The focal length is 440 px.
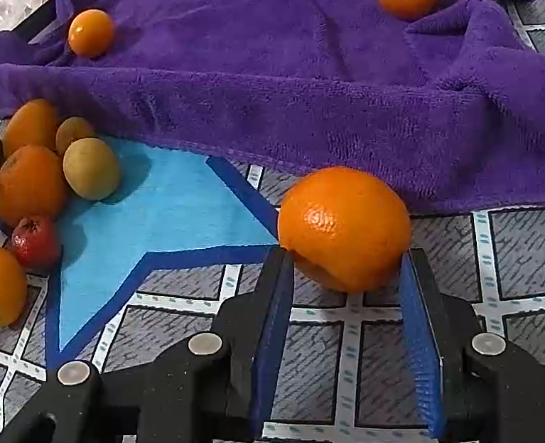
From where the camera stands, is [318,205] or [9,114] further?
[9,114]

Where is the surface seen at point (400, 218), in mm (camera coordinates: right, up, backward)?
(34, 0, -115)

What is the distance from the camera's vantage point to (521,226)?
0.130 meters

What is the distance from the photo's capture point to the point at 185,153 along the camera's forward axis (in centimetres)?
19.2

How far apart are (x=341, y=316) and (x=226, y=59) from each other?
0.511 feet

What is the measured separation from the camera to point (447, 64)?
0.172 meters

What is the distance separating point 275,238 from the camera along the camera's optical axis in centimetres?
15.5

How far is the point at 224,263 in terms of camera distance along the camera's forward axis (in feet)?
0.505

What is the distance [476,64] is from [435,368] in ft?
0.331

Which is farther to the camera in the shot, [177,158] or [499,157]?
[177,158]

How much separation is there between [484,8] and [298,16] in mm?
116

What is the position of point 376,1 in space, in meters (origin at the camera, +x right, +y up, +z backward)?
(0.058, 0.128, -0.227)

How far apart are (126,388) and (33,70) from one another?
0.676ft

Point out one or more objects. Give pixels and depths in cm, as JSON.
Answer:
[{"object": "purple towel", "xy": [310, 63], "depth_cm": 20.4}, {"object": "large orange", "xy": [343, 228], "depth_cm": 11.2}]

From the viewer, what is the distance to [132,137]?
0.204 meters

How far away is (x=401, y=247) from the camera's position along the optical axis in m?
0.115

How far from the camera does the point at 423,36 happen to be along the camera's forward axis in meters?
0.192

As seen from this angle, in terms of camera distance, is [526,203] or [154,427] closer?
[154,427]
